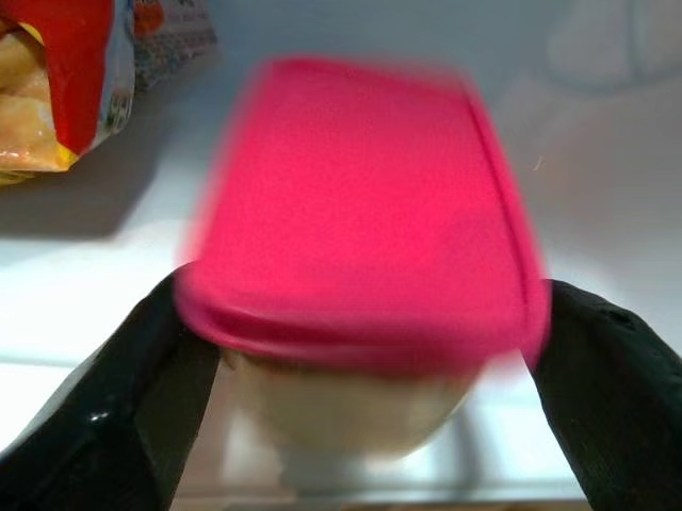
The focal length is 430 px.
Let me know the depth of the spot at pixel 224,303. about 7.0 centimeters
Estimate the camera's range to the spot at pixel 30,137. about 10.9 centimeters
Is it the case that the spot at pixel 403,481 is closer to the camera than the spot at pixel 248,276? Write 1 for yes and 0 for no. 0
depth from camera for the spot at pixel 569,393 about 7.5 centimeters
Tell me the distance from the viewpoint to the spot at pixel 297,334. about 6.8 centimeters
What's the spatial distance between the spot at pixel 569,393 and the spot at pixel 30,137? about 13.5 centimeters
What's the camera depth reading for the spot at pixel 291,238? about 7.9 centimeters
